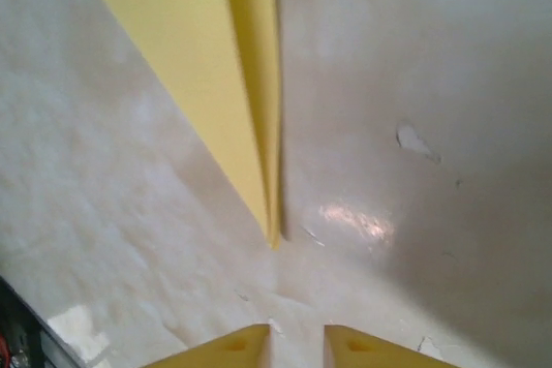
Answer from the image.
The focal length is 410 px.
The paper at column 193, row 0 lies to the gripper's left.
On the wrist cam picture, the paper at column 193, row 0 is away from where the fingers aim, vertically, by 0.07 m up.
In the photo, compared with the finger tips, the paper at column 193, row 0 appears higher.
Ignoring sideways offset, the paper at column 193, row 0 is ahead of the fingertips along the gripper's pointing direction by 0.07 m.
